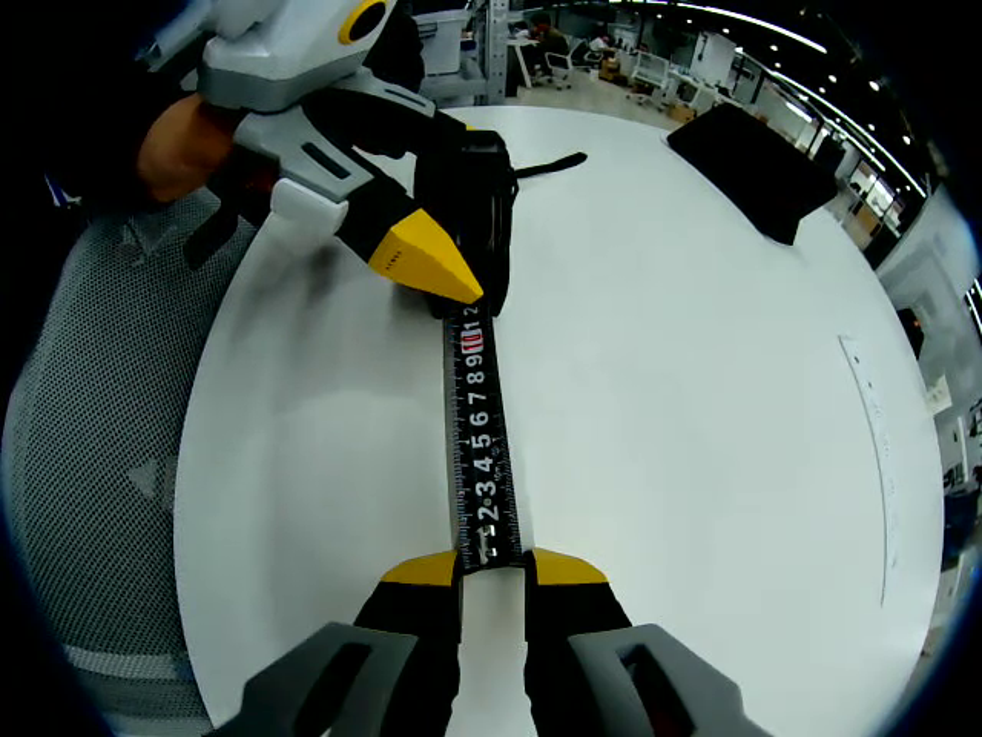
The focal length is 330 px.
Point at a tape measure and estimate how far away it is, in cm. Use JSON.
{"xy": [488, 538], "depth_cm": 11.0}
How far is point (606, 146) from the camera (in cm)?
27.2
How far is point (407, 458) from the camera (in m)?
0.142
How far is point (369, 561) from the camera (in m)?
0.123
